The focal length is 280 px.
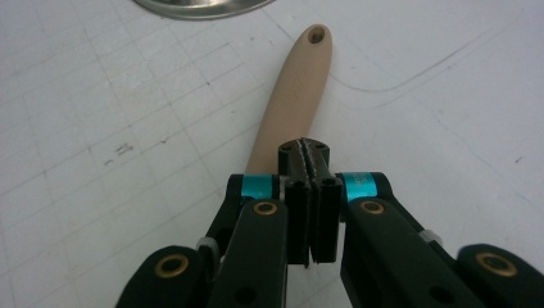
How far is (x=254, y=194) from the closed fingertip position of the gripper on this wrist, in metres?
0.037

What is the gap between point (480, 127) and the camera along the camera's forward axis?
130 mm

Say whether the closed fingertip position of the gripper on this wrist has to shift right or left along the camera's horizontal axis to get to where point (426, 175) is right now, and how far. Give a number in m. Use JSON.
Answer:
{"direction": "right", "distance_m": 0.059}

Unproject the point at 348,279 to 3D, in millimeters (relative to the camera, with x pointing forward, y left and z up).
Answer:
(69, -19, -31)

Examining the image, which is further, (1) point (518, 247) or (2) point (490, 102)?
(2) point (490, 102)

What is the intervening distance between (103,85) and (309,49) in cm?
11.8

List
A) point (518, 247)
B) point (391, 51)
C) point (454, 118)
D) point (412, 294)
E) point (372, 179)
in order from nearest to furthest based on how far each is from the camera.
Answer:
point (412, 294) < point (372, 179) < point (518, 247) < point (454, 118) < point (391, 51)

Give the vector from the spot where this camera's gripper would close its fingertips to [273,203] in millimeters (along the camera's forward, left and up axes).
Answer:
(-45, 8, -5)

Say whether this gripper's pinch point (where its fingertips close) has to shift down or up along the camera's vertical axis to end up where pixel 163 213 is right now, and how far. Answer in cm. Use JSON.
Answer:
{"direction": "down", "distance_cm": 2.0}

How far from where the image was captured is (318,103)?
0.454ft

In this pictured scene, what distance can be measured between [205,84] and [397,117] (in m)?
0.101

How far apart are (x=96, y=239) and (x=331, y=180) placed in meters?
0.109

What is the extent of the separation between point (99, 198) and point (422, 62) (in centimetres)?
17.7

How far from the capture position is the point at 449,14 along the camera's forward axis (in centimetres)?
16.2

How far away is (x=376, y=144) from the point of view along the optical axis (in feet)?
0.428

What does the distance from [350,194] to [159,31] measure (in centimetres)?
16.2

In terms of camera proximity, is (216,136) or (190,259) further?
(216,136)

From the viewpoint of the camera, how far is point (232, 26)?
17.2 centimetres

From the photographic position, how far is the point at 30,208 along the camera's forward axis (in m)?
0.130

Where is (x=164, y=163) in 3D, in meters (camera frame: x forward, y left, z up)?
(0.135, 0.052, -0.005)

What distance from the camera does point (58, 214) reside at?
128 millimetres

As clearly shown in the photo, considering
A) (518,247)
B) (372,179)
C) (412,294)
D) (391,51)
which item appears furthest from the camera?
(391,51)

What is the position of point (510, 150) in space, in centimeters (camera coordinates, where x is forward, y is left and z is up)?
(12.4, -10.7, 0.1)

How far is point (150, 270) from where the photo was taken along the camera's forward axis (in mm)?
50

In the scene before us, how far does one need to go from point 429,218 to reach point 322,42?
0.315 ft

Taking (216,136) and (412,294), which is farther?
(216,136)

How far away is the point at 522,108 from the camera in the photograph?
133 millimetres
